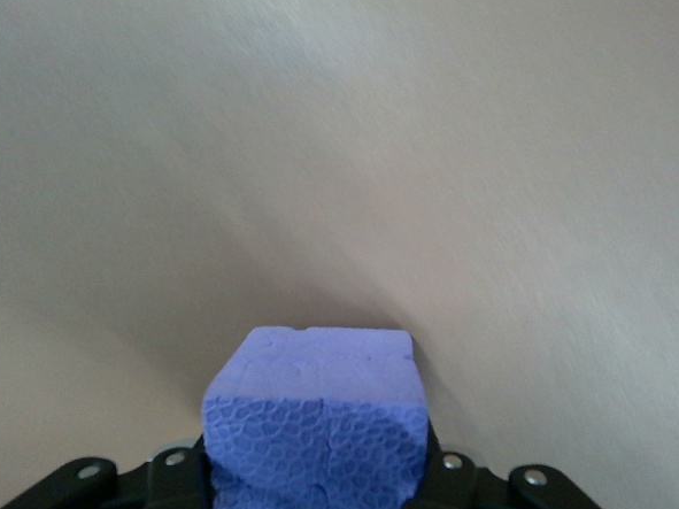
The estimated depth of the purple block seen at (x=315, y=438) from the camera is 4.5 in.
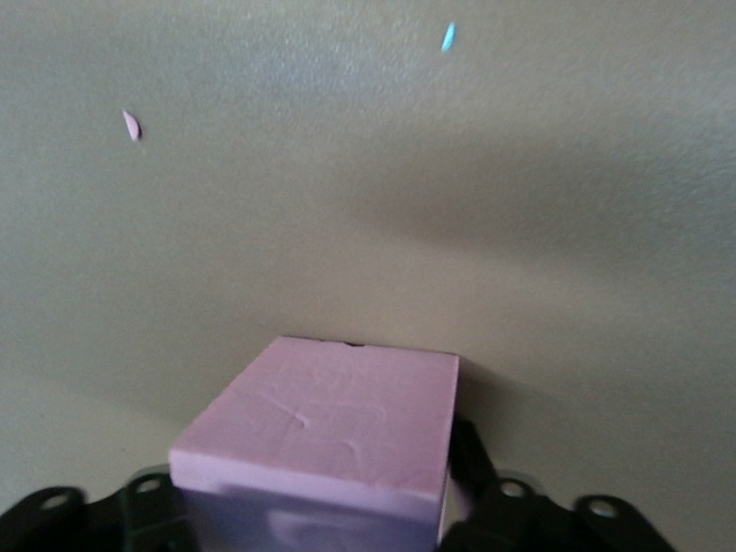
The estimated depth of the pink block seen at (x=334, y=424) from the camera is 4.3 in.
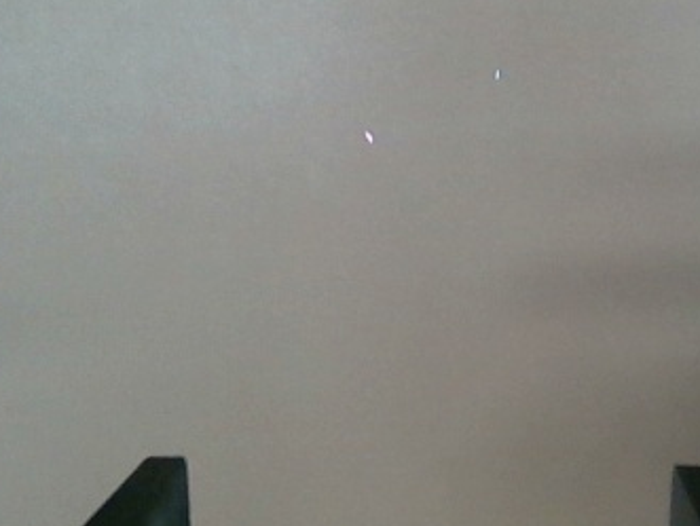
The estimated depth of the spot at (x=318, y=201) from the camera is 23.5 in.
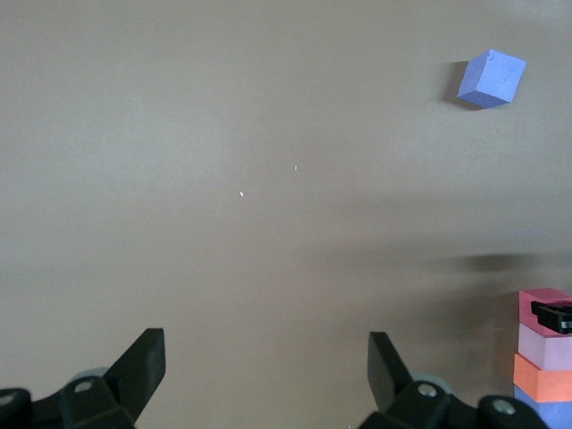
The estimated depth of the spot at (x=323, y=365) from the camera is 24.9 in.
